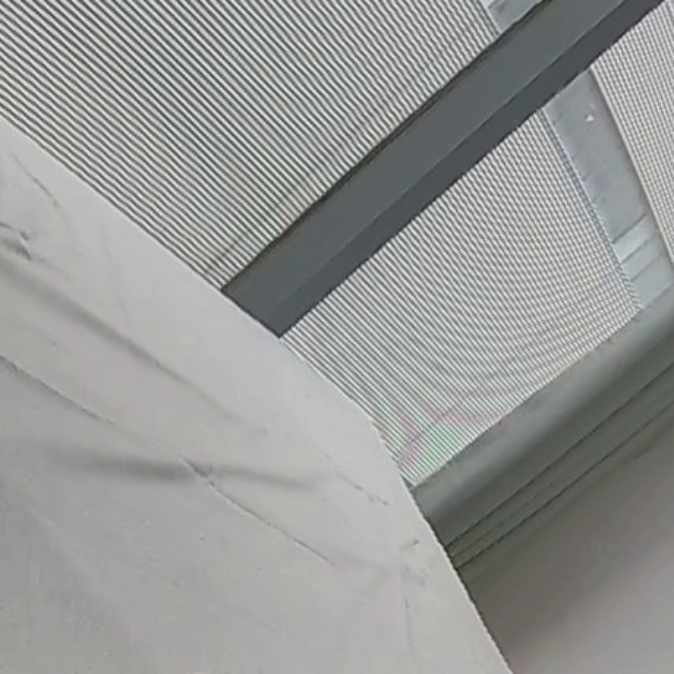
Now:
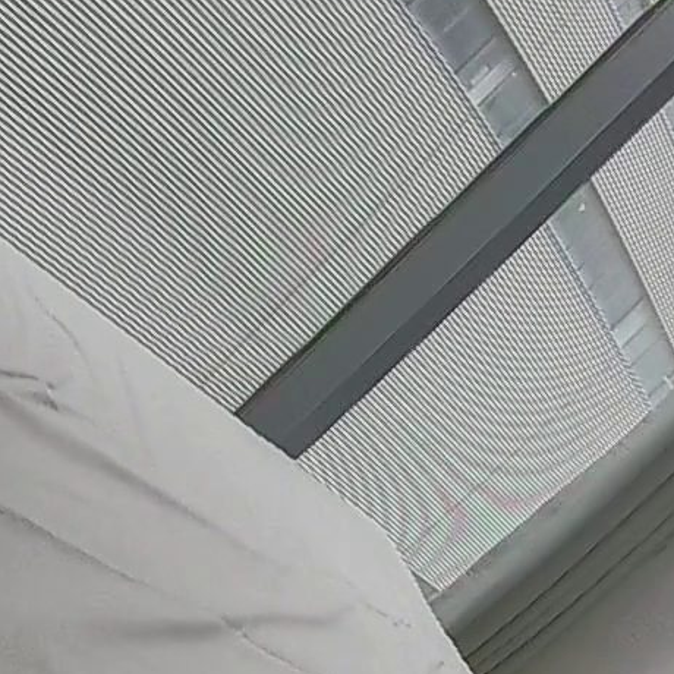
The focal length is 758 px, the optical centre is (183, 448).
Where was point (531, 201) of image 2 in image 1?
[527, 84]
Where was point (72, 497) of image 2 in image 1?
[39, 337]
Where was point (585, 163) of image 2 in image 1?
[585, 49]
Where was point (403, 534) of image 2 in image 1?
[384, 423]
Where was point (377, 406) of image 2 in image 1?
[363, 287]
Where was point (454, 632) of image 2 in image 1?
[433, 518]
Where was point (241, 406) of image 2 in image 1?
[222, 285]
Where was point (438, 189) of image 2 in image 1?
[433, 69]
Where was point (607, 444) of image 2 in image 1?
[596, 341]
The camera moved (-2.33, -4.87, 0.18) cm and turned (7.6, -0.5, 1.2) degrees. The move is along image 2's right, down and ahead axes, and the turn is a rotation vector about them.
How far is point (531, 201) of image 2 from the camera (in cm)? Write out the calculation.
In image 1: (527, 84)
Lens distortion: too large to triangulate
Depth ≈ 132.9 cm
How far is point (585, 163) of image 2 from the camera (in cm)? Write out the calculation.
In image 1: (585, 49)
Lens distortion: too large to triangulate
Depth ≈ 131.0 cm
